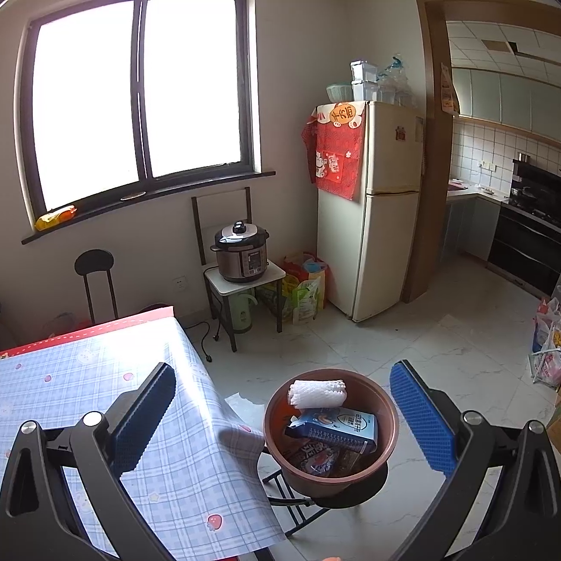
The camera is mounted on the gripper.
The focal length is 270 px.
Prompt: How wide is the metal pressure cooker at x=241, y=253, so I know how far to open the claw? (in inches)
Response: About 10.9 in, judging by the image.

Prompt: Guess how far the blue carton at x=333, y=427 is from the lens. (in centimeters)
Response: I'd say 43.6 cm.

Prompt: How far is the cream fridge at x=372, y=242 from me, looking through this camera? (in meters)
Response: 1.433 m from the camera.

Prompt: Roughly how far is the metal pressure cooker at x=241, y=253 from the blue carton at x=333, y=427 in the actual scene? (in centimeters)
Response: 100.7 cm

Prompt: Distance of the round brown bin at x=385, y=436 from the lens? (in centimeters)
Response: Roughly 44.1 cm.

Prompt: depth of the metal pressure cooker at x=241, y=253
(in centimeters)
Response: It's 130.0 cm away.

